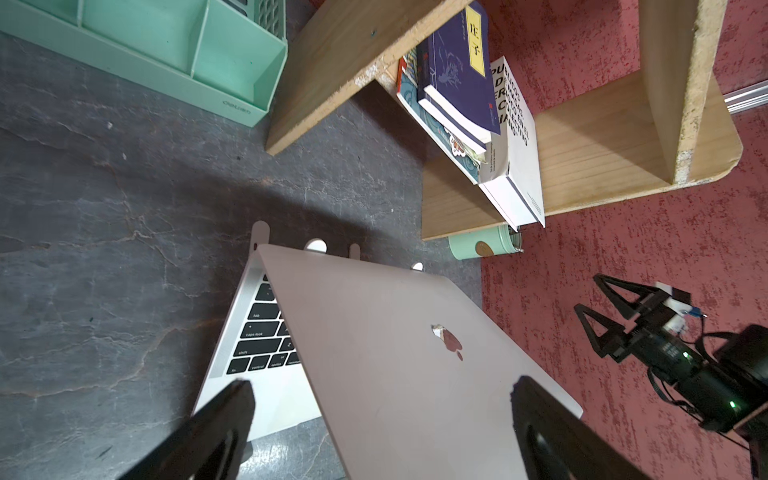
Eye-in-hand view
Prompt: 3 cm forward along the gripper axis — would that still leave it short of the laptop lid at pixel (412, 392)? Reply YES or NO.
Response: YES.

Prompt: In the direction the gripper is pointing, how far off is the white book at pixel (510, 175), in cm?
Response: Roughly 28.2 cm.

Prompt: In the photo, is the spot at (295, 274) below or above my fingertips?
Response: Above.

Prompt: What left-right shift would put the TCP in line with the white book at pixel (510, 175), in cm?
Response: 16.7 cm right.

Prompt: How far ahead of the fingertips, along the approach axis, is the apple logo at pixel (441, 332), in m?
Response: Roughly 0.143 m.

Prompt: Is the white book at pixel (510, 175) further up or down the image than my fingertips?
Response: Up.

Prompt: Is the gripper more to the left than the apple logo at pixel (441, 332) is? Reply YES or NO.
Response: YES.

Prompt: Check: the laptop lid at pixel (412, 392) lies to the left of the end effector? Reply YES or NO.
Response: NO.

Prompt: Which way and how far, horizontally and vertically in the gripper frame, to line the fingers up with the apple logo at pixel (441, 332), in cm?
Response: 6.2 cm right, then 11.8 cm down.

